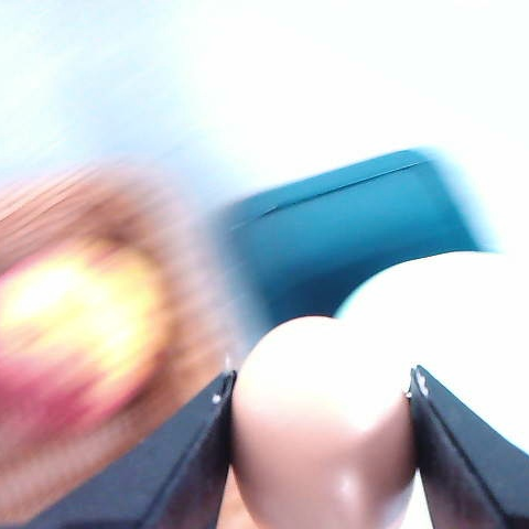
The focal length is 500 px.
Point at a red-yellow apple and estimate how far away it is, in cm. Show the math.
Pixel: (66, 333)
Edges: (48, 249), (80, 428)
Size in pixels = sqrt((80 - 48)^2 + (428 - 249)^2) = 182 px
Physical size: about 7.7 cm
Depth = focal length * physical size / size in pixels = 500 * 7.7 / 182 = 21.2 cm
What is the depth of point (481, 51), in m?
0.41
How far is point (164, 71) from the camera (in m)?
0.34
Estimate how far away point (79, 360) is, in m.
0.19
